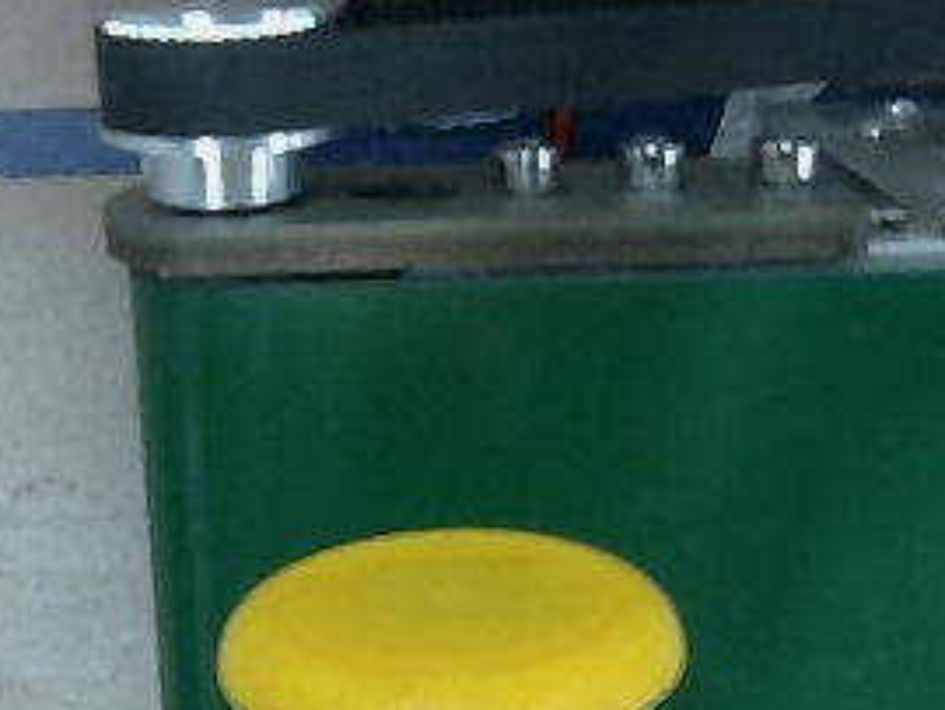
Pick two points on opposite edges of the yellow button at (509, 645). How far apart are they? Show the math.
Actual size ≈ 4.0 cm
Edge pixels: (222, 645), (684, 645)
Apparent size = 684 - 222 = 462 px
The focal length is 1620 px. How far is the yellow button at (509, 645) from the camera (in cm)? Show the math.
Depth = focal length × actual size / apparent size = 1620 × 4.0 / 462 = 14.0 cm
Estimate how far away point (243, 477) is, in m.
0.180
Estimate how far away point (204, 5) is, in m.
0.168
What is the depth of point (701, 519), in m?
0.184
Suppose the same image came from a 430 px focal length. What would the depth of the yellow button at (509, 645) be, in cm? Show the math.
Depth = focal length × actual size / apparent size = 430 × 4.0 / 462 = 3.7 cm
